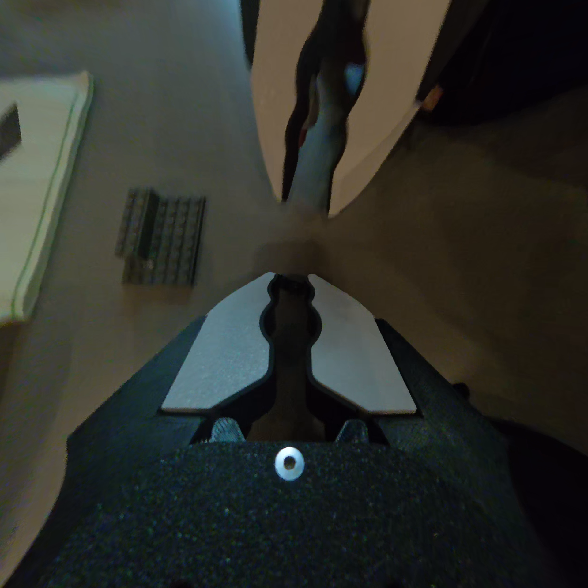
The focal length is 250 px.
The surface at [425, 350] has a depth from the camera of 0.138 meters.
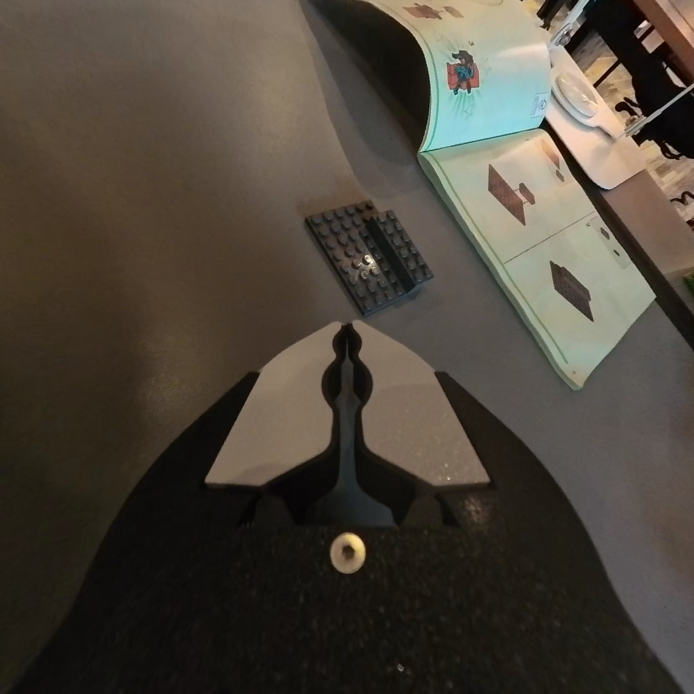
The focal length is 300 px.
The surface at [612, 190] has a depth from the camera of 0.323 meters.
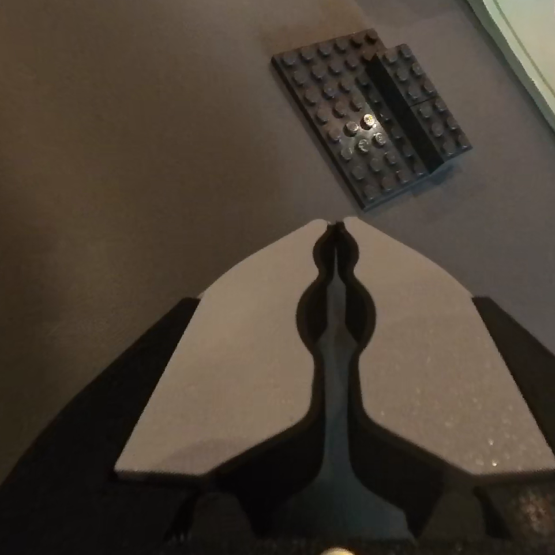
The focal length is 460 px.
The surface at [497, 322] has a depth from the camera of 0.085 meters.
